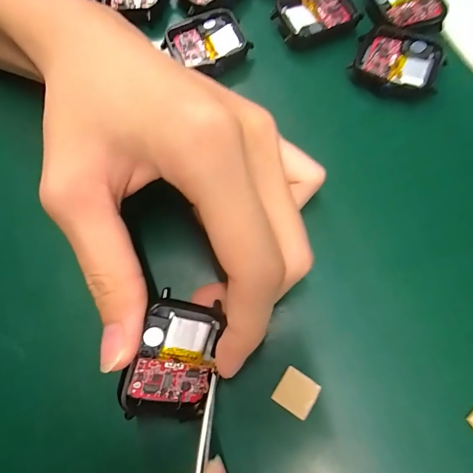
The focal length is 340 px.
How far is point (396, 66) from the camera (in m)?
0.182
